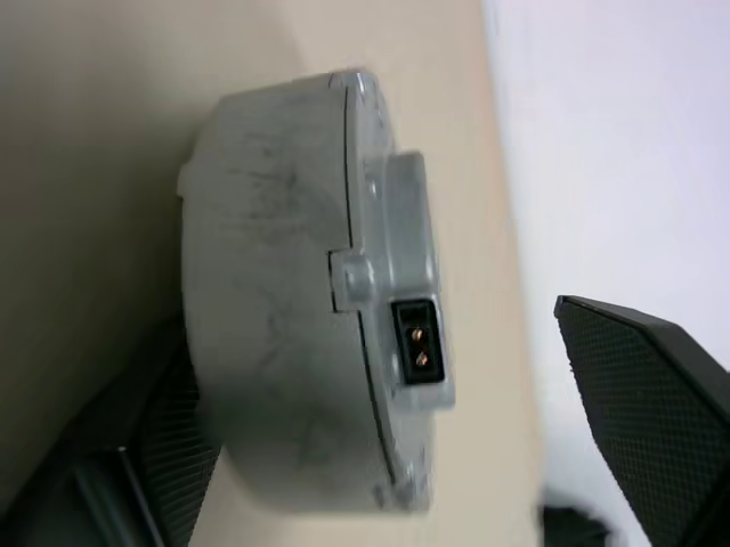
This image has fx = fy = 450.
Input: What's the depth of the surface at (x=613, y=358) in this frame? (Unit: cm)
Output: 8 centimeters.
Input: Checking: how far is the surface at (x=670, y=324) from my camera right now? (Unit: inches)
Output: 3 inches.
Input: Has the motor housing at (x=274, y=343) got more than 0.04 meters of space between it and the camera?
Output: Yes.
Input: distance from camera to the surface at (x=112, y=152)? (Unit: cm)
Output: 8 centimeters.
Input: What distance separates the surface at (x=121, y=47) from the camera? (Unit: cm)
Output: 8 centimeters.
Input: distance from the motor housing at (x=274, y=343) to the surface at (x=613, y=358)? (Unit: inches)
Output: 2 inches.
